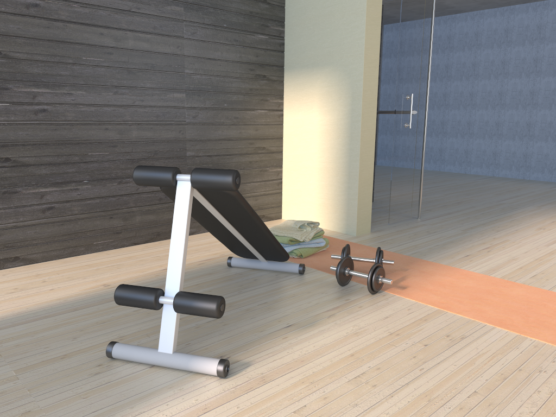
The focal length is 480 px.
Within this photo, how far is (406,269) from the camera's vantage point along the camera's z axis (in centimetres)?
309

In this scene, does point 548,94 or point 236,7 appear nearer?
point 236,7

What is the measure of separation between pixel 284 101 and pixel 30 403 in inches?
131

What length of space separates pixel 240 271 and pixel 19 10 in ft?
6.65

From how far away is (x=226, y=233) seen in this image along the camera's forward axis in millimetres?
2521

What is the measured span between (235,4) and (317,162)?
144 cm

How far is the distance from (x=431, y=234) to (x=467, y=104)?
5314 millimetres

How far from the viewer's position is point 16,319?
225 centimetres

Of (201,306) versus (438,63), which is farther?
(438,63)

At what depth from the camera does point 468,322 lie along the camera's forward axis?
7.52ft

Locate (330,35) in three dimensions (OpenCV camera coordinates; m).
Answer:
(0.42, -1.40, 3.89)

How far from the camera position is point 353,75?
3774mm

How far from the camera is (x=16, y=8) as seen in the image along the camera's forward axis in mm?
2815

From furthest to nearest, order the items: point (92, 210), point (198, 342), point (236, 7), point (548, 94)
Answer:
point (548, 94) → point (236, 7) → point (92, 210) → point (198, 342)

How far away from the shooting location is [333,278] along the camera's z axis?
2.90 meters

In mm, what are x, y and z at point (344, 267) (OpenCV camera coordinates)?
(378, 338, 2736)

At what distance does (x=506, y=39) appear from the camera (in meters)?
7.87

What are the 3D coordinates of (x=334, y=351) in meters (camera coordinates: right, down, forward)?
(0.23, 0.59, 1.99)

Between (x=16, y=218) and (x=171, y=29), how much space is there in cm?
169

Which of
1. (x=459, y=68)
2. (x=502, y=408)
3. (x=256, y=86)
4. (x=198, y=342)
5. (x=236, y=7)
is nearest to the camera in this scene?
(x=502, y=408)

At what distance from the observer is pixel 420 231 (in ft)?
13.6

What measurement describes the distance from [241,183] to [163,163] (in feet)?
2.58

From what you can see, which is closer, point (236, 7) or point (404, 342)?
point (404, 342)
